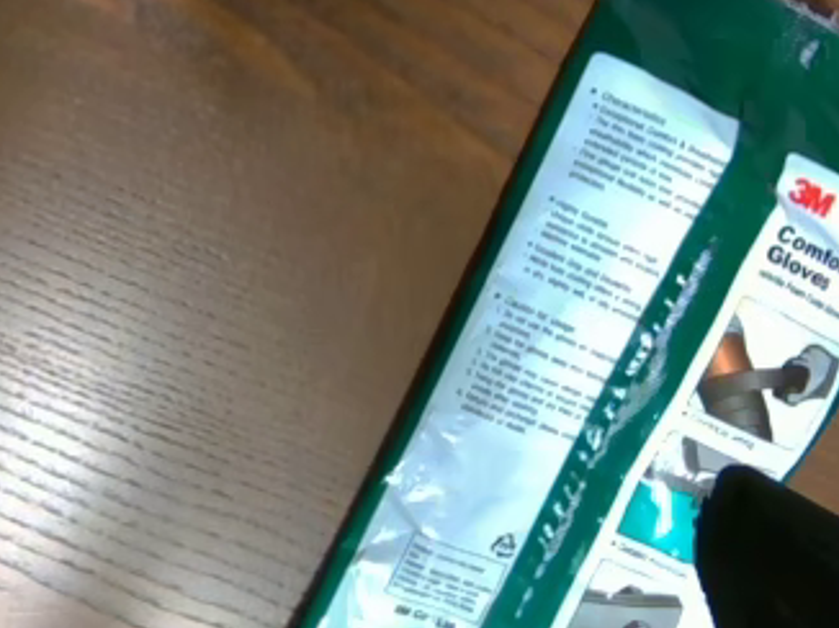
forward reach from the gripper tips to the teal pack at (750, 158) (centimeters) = 17
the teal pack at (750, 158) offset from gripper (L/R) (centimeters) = right by 13
